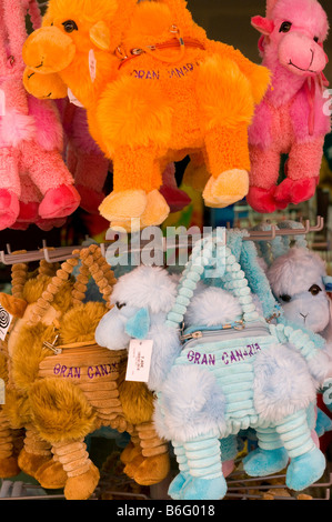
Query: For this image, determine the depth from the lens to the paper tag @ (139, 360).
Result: ~89.0 centimeters.
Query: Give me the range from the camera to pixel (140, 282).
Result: ~91.4 centimeters.
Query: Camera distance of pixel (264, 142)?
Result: ~101.1 centimeters.
